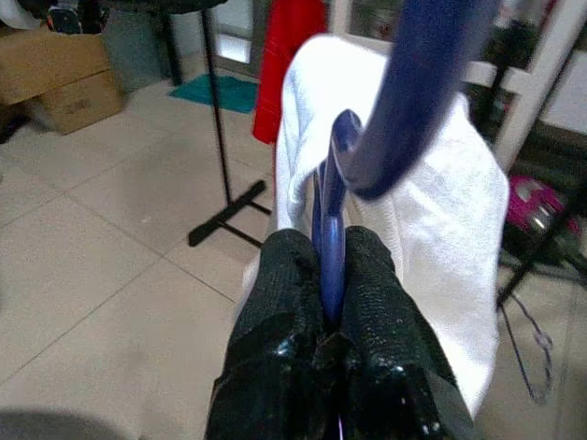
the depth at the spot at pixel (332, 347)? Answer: 0.063 metres
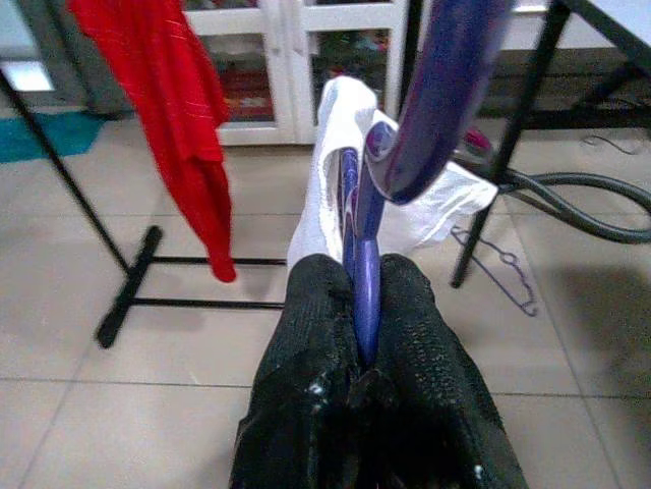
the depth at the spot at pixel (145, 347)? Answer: 0.892 metres
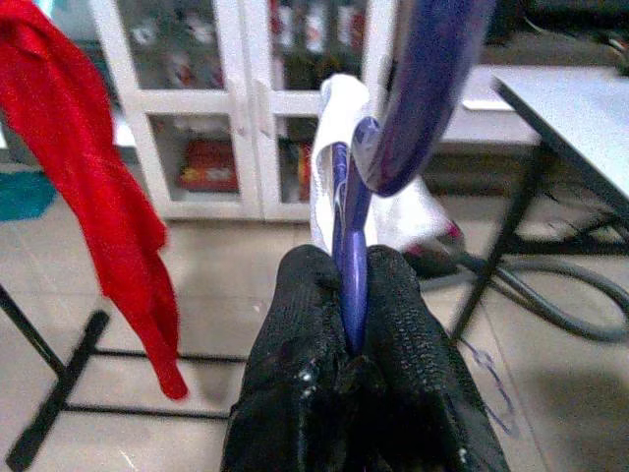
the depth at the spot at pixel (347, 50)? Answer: 0.954 metres
